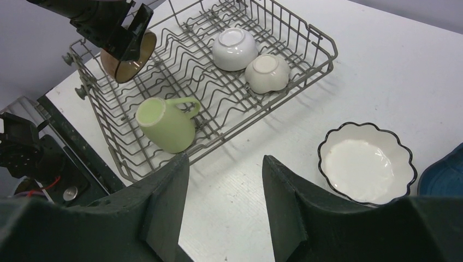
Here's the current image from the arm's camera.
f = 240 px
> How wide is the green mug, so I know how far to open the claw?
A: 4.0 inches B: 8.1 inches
A
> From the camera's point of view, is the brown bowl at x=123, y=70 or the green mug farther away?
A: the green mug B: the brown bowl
B
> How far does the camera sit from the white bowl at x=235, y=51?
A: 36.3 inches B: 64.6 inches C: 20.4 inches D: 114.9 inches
C
